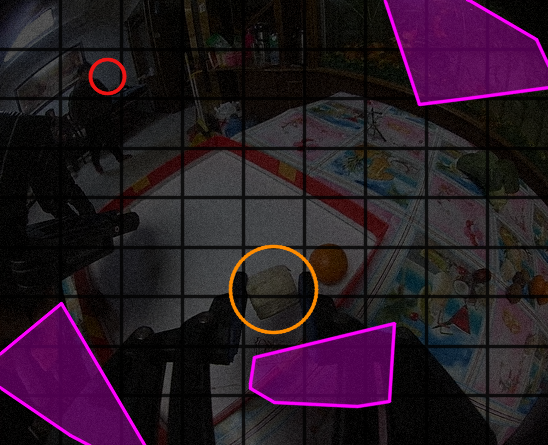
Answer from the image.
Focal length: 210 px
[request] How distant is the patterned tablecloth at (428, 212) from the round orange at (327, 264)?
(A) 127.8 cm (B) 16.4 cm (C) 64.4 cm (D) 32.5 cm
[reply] B
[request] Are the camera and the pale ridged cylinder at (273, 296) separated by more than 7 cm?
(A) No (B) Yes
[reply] B
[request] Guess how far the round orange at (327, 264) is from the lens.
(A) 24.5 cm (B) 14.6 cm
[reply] B
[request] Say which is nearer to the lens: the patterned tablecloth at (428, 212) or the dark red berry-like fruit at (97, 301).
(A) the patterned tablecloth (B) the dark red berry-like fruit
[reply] B
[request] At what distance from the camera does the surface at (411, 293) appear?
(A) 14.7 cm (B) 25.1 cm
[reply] A
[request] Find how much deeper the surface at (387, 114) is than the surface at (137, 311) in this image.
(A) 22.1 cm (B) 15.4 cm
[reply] A
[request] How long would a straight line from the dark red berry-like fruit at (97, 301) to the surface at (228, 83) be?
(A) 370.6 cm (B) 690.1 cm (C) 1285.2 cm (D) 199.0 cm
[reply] D
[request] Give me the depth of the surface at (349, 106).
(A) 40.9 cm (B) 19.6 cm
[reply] A
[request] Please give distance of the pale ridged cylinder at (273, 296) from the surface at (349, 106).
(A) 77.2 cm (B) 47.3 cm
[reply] B
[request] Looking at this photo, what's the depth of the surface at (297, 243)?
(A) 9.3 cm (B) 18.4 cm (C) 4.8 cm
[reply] B
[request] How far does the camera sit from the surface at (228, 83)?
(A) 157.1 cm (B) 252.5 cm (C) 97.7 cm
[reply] A
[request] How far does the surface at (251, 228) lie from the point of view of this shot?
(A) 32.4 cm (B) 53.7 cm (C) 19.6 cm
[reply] C
